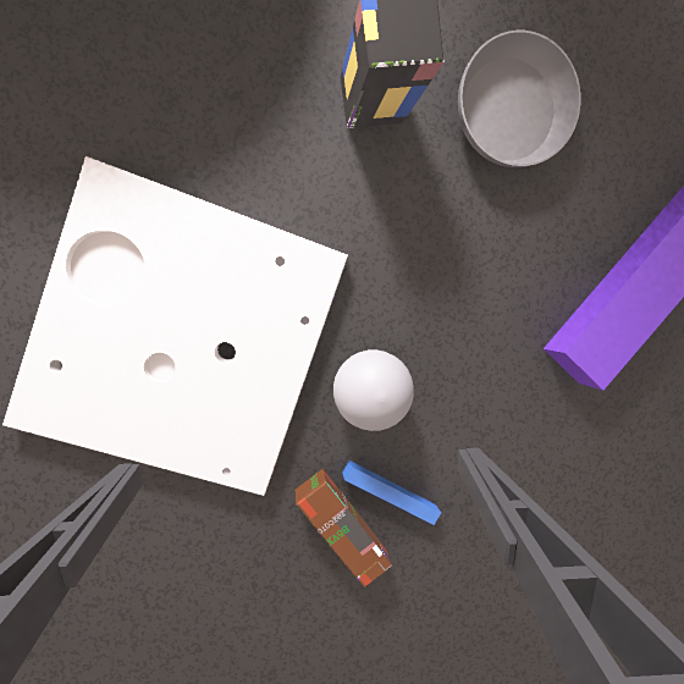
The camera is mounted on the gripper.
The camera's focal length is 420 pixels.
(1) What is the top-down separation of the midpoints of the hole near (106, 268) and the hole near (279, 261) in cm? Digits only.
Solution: 8.6
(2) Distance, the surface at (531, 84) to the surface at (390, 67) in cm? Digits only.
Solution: 11.5
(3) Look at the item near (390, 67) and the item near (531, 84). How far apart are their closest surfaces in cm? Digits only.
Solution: 2.7
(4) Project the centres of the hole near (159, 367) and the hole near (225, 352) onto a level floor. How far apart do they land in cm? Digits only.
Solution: 3.4
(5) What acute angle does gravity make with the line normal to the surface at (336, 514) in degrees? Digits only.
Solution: 0
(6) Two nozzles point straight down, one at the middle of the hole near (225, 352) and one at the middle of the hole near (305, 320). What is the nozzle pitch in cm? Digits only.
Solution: 4.5
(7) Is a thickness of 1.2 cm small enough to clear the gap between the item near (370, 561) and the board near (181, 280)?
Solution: Yes.
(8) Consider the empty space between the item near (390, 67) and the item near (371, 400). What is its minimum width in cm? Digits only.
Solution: 12.0
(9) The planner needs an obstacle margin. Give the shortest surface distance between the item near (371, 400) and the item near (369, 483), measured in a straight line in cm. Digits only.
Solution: 2.8
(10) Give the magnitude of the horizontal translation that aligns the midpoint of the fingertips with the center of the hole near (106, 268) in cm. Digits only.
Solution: 11.0
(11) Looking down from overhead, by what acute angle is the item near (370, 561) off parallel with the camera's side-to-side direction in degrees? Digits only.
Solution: 54
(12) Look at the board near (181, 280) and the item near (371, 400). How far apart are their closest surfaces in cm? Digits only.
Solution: 1.6
